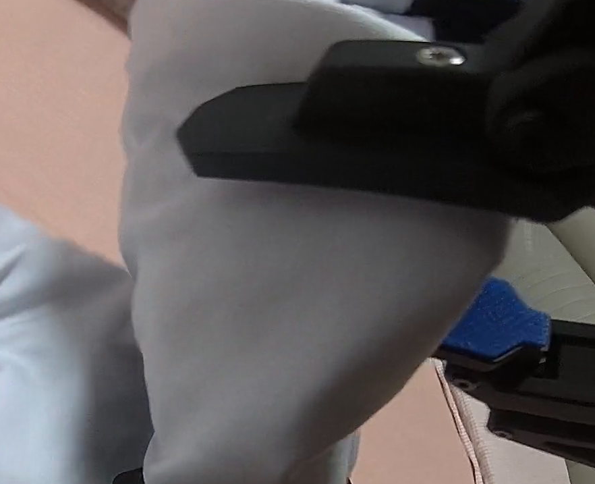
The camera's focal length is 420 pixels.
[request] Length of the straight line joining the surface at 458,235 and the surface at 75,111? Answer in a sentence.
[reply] It's about 15.6 inches.
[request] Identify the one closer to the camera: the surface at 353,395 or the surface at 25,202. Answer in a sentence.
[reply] I'd say the surface at 353,395.
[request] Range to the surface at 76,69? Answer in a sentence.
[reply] Its depth is about 16.2 inches.
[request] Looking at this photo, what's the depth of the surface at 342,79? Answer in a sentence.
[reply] The surface at 342,79 sits about 2.0 inches away.
